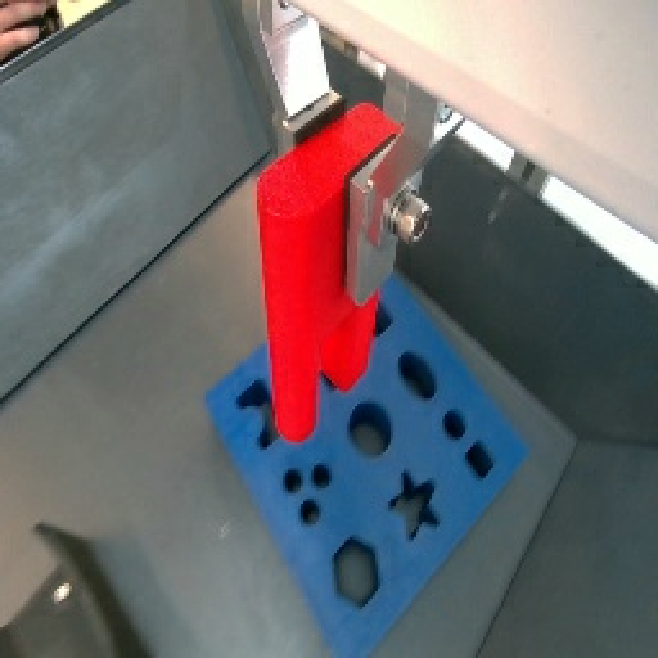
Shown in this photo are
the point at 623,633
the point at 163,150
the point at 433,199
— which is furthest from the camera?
the point at 163,150

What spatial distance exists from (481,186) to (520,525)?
0.261 m

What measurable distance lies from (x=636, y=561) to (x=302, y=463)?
0.287 meters

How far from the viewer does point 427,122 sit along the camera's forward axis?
0.103 m

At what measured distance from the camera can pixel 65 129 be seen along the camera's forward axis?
0.465m

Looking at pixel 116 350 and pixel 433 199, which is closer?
pixel 433 199

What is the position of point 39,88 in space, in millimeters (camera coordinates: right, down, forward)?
(-319, -205, 451)

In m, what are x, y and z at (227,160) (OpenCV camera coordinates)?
(-0.132, -0.178, 0.562)

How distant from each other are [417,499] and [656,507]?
0.203 meters

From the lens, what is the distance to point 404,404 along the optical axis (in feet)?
1.307

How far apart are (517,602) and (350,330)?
0.313 m

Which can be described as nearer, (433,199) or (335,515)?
(335,515)

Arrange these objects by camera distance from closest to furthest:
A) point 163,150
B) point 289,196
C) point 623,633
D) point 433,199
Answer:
1. point 289,196
2. point 623,633
3. point 433,199
4. point 163,150

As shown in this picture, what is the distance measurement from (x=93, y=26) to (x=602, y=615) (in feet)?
2.242

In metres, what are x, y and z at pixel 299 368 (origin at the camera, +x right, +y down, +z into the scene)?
(-0.009, 0.012, 0.158)

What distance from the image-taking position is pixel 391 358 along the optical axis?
16.41 inches

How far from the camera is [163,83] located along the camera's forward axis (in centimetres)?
51.4

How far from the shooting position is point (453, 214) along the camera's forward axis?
0.435m

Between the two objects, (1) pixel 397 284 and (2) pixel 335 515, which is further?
(1) pixel 397 284

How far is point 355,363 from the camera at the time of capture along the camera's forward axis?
196mm

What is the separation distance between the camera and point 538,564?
0.376 meters

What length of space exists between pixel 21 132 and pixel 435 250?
1.572ft

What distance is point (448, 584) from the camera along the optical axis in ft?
1.260
